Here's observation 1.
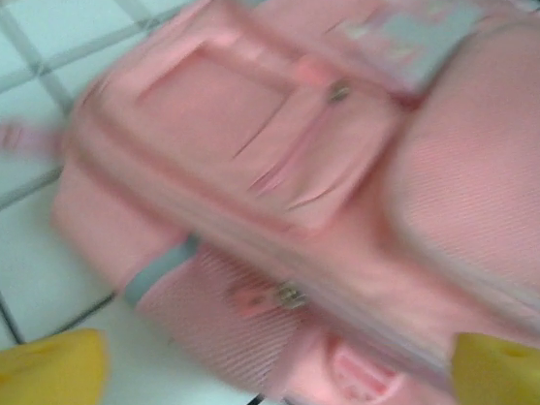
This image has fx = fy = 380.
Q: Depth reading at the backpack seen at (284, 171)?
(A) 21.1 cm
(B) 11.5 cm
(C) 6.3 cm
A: A
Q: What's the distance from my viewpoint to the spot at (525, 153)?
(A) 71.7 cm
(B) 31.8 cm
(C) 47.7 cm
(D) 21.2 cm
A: D
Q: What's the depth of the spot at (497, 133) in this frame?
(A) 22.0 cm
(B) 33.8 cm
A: A
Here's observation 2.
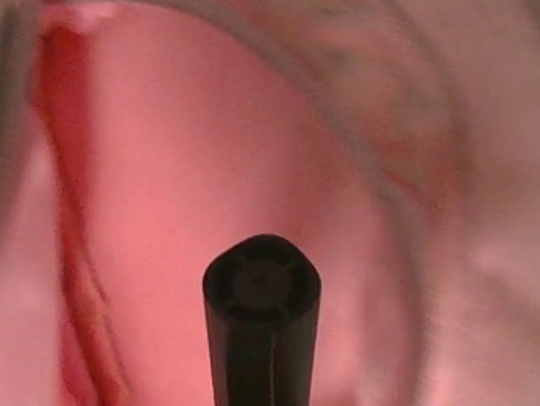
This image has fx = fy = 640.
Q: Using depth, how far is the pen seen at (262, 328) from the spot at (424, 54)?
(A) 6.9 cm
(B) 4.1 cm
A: A
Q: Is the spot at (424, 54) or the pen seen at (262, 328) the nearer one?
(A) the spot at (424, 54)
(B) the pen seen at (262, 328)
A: B
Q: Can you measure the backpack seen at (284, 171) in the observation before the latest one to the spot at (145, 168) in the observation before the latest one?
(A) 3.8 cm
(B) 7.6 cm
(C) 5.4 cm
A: B
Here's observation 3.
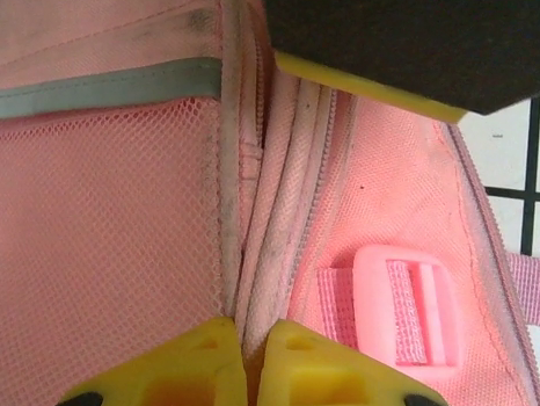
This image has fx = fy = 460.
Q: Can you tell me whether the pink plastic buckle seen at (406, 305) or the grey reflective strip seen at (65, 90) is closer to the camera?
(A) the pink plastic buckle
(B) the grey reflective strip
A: A
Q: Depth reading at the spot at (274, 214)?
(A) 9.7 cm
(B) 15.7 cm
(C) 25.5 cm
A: A
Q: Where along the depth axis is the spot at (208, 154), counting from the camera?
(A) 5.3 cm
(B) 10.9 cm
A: B
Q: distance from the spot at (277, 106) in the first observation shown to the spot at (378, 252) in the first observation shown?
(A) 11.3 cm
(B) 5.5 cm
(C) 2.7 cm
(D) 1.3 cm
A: A
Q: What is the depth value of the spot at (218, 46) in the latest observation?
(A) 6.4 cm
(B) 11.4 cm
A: B
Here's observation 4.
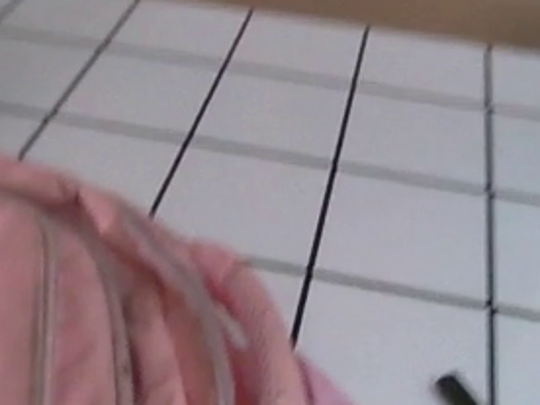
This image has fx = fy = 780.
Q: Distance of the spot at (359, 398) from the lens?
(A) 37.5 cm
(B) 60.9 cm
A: A
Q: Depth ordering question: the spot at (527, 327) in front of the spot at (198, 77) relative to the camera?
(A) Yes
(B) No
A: A
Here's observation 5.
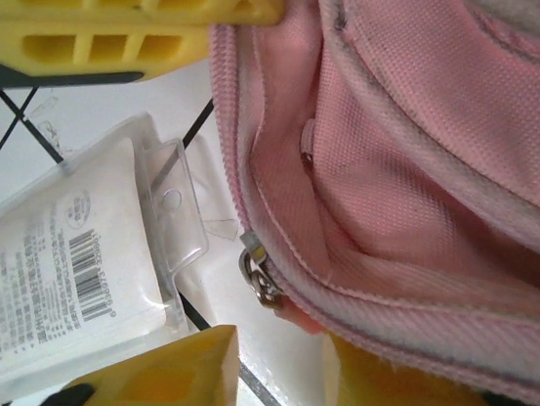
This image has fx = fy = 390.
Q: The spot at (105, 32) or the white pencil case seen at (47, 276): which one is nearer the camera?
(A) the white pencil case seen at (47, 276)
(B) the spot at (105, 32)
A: B
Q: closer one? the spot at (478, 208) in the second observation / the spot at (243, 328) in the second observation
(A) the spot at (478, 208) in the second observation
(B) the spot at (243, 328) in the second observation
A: B
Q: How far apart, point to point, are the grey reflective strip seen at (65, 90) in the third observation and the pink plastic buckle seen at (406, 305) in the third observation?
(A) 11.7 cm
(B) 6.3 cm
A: A
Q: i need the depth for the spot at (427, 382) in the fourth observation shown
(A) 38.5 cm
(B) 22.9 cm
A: A
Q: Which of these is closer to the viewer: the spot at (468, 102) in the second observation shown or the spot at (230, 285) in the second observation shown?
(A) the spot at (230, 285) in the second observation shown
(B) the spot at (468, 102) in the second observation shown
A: A
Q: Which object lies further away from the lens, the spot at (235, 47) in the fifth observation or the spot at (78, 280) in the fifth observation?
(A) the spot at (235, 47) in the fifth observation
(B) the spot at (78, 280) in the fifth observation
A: B
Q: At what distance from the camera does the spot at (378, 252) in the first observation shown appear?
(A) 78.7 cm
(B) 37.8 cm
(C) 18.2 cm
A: C
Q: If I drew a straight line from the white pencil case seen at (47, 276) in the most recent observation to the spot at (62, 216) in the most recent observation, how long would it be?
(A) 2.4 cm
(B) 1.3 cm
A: A
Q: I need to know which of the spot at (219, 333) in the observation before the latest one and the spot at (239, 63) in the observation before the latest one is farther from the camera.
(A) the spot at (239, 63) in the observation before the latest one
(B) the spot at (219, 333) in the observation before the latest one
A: A
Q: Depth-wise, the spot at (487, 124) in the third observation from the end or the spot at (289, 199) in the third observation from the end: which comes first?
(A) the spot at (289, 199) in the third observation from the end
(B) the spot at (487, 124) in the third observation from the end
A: A
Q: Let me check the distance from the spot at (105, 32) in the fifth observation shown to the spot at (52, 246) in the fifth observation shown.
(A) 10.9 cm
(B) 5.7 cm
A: A
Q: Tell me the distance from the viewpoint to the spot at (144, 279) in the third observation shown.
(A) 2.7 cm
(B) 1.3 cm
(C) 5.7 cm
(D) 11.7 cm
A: D
